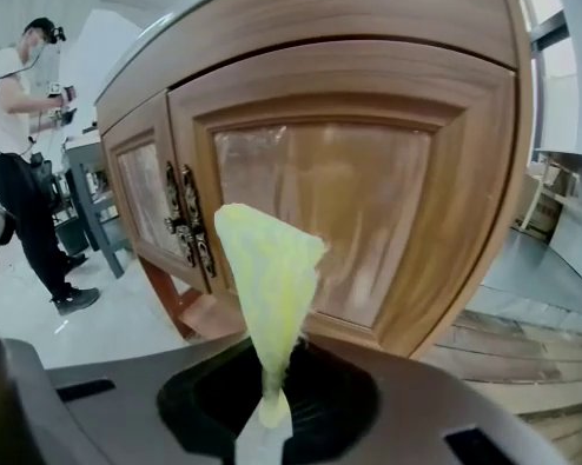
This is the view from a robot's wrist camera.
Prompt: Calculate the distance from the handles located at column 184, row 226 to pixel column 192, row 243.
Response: 24mm

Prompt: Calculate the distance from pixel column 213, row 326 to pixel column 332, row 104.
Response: 574mm

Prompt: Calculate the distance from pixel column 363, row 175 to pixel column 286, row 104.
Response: 69mm

